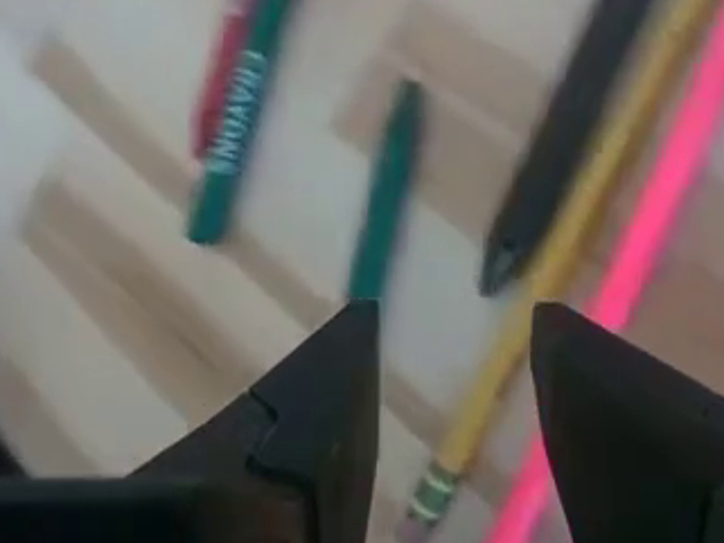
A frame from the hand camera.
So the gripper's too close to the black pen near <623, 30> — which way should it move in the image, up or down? Down
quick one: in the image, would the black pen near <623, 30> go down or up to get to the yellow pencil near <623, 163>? Down
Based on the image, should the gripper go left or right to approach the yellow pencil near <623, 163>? Right
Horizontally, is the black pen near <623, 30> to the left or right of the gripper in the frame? Right
